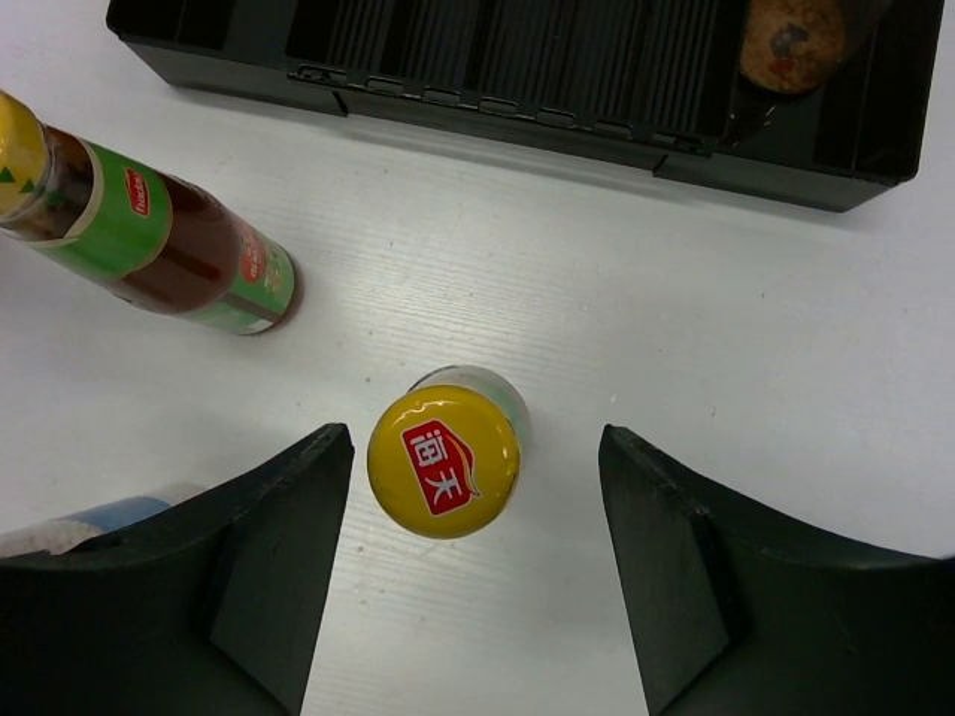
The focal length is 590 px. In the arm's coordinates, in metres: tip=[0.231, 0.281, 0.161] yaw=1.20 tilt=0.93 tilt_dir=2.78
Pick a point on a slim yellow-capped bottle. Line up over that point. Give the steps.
Slim yellow-capped bottle: at (443, 460)
Where the gripper would land: (472, 437)
Error right in the picture ≈ -0.006 m
Error up in the picture ≈ -0.002 m
Picture right, in the arm's axes = (cos(yaw), sin(yaw)) = (cos(1.20), sin(1.20)) = (0.362, 0.932)
Picture up, in the arm's axes = (-sin(yaw), cos(yaw)) = (-0.932, 0.362)
Move = error right × picture right + error up × picture up = -0.006 × (0.362, 0.932) + (-0.002) × (-0.932, 0.362) = (0.000, -0.006) m
Target = tip + move = (0.231, 0.281) + (0.000, -0.006) = (0.231, 0.275) m
Distance to move = √(0.000² + (-0.006)²) = 0.006 m
Lined up before moving (within 0.02 m)? 0.006 < 0.02, so yes
